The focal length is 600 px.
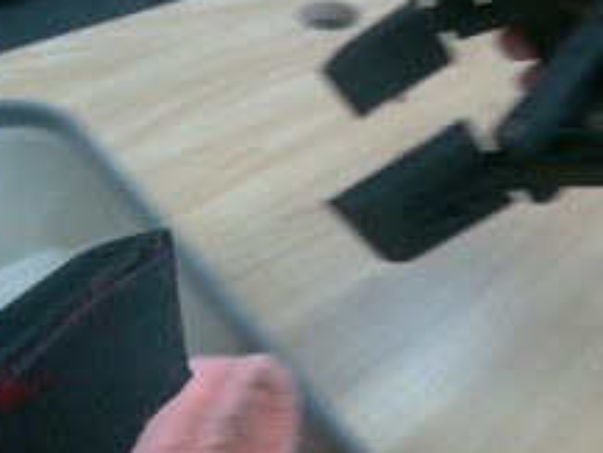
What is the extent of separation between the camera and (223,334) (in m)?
0.216

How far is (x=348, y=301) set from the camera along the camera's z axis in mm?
311

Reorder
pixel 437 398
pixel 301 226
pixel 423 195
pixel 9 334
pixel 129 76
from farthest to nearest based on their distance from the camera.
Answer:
pixel 129 76 → pixel 301 226 → pixel 437 398 → pixel 423 195 → pixel 9 334

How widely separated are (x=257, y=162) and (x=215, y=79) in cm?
9.3

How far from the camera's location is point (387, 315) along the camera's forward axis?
1.001 feet

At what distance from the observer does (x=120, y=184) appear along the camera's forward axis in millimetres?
250

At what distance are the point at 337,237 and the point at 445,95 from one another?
0.159 metres

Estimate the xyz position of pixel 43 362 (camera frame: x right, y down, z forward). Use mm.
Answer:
(-26, 14, 67)

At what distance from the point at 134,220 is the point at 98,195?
0.108ft

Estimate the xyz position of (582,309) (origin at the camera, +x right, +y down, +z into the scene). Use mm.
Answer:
(150, 45, 301)

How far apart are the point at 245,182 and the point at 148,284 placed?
0.951 feet

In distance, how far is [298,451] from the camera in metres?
0.208

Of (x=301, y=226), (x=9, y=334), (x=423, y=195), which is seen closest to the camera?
(x=9, y=334)

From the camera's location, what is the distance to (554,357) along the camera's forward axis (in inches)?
11.17

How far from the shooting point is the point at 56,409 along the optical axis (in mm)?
69

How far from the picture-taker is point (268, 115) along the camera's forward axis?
16.36 inches

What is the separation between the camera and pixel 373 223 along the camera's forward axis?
0.138 meters

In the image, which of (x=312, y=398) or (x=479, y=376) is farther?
(x=479, y=376)

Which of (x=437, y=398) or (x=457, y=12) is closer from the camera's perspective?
(x=457, y=12)

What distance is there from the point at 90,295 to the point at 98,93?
1.270ft

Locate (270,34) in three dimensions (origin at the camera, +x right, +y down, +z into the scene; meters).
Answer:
(-0.021, -0.149, 0.482)

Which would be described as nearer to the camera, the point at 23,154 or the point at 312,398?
the point at 312,398

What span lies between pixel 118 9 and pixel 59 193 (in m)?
1.481
